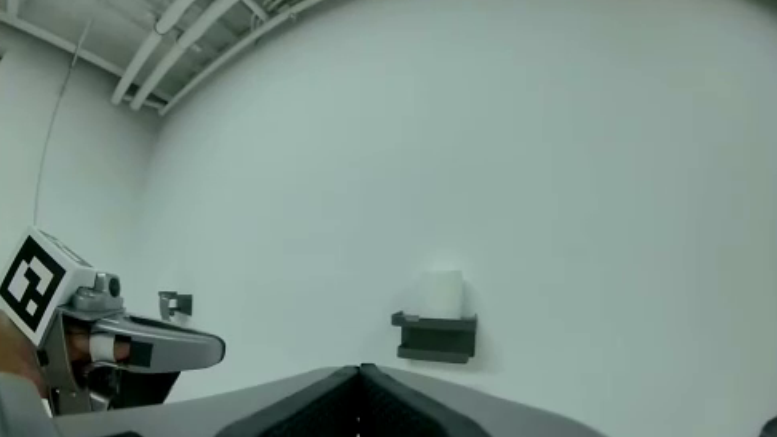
| gripper opening for the white toilet paper roll seen at <440, 288> | 0.090 m |
| the white toilet paper roll seen at <440, 288> depth estimate | 0.461 m |
